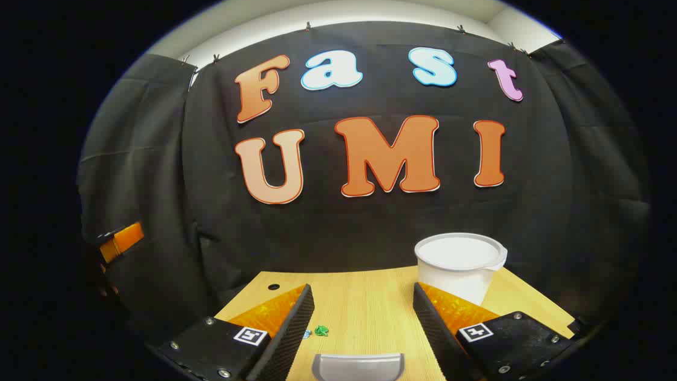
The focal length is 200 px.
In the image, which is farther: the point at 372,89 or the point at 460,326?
the point at 372,89

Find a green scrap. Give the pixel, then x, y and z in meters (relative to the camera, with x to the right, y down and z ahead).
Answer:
[321,330], at (-0.055, 0.401, 0.372)

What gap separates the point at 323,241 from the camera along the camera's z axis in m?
0.74

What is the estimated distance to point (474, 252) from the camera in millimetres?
411

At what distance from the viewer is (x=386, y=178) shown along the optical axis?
66.5 centimetres

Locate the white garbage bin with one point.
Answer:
[459, 266]

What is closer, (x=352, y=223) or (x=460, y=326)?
(x=460, y=326)

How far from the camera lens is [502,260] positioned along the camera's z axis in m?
0.26

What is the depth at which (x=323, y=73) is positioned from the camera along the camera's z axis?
2.099 ft

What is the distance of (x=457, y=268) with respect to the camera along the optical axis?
0.945 ft

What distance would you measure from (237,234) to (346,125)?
64.8 centimetres

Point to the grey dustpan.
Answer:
(358, 372)

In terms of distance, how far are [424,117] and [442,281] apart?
1.963 ft

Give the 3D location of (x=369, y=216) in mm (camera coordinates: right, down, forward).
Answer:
(113, 109, 704)

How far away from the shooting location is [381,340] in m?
0.32

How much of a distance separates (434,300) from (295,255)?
0.75 meters

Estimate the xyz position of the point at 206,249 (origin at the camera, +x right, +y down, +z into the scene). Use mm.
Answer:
(-582, 271, 657)

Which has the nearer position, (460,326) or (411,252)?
(460,326)

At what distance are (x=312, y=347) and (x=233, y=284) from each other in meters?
0.55

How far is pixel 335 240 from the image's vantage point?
2.419ft
